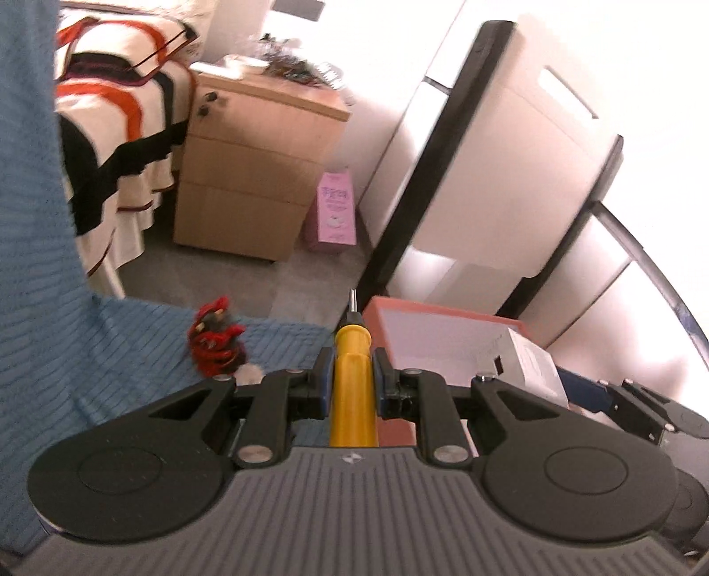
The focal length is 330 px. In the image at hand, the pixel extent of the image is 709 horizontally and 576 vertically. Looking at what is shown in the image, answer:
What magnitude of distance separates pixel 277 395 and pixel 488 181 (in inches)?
15.03

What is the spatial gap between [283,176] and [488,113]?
688 millimetres

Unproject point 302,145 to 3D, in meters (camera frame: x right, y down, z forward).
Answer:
(-0.141, -0.355, 0.843)

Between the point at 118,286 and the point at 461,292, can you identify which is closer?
the point at 118,286

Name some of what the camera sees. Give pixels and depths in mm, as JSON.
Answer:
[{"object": "red toy", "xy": [217, 337], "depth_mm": 328}, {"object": "yellow-handled screwdriver", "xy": [352, 381], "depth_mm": 120}, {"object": "blue cloth", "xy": [89, 355], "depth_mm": 305}]

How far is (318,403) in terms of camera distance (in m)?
0.093

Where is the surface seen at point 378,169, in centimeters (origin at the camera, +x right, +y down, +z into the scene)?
(10.5, -47.0, 139.7)

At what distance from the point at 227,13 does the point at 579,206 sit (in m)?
1.187

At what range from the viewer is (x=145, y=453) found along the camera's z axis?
0.051m

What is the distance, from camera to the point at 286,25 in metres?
0.905

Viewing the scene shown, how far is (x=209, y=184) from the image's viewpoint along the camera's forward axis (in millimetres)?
863

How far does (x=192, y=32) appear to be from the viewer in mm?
731

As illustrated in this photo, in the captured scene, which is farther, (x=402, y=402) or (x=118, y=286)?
(x=118, y=286)

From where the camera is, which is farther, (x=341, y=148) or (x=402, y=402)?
(x=341, y=148)

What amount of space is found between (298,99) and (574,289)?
2.468 ft

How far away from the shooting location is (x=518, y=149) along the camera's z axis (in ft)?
1.174

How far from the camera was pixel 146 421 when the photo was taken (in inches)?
2.42

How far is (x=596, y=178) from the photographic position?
1.386 ft
